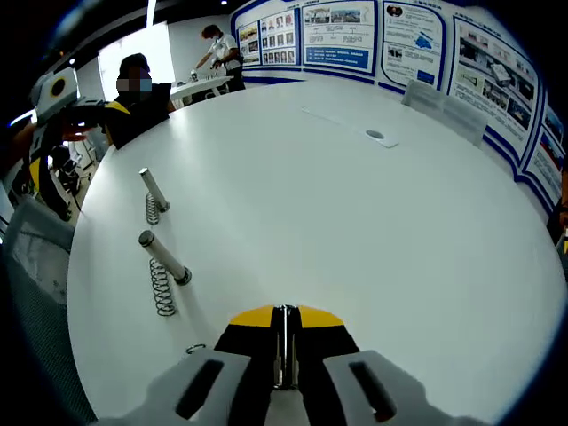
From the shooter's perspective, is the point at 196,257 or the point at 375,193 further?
the point at 375,193

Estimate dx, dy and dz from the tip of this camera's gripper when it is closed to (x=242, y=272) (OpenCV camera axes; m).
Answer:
(-0.039, -0.020, 0.016)

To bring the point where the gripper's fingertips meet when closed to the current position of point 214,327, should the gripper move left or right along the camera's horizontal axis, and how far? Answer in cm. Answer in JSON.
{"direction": "left", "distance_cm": 5.6}

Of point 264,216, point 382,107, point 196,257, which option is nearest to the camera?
point 196,257

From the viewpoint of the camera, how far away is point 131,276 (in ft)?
0.430

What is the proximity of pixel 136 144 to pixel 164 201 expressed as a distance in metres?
0.406

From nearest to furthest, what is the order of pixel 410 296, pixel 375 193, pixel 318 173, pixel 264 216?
pixel 410 296 < pixel 264 216 < pixel 375 193 < pixel 318 173

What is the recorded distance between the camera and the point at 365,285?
0.430 feet

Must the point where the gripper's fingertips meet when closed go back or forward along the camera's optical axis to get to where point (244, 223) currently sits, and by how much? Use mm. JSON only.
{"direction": "forward", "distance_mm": 49}

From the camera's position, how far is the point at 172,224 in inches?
6.90

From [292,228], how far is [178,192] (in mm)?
156

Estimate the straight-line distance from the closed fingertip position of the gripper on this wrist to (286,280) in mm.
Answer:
20

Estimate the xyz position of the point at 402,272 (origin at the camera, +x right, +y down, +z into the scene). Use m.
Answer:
(0.099, 0.045, 0.135)

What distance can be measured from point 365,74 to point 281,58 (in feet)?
5.182

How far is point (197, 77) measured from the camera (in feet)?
7.420

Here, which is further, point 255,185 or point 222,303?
point 255,185

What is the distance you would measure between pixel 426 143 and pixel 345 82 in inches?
84.75

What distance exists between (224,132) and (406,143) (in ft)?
1.224

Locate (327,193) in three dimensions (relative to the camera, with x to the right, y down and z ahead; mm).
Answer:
(44, -28, 199)

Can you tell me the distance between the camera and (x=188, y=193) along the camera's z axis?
0.209 meters

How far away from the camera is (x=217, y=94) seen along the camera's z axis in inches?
65.82

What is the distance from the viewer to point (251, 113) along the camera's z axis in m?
0.409

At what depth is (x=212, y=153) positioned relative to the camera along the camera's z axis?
271mm

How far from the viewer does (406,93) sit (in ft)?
2.008

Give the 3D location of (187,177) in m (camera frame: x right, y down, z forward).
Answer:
(-0.138, -0.058, 0.231)

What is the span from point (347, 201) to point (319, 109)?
1.144 ft

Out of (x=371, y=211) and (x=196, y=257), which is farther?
(x=371, y=211)
